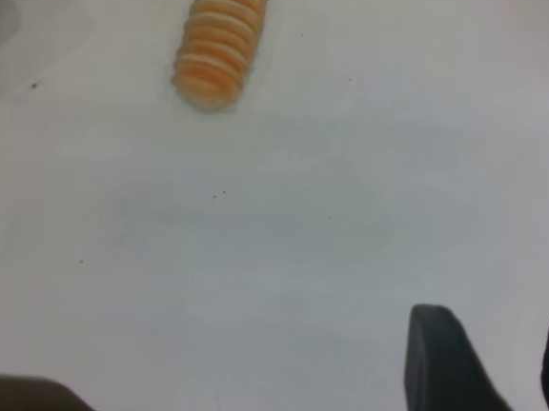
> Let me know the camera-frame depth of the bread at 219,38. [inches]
About 19.0 inches
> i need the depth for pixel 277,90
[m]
About 0.513 metres
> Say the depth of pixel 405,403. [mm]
About 404 millimetres
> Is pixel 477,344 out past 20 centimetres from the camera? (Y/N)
Y
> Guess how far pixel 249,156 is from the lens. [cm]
About 48.4 centimetres
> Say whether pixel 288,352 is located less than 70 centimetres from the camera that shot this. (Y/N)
Y
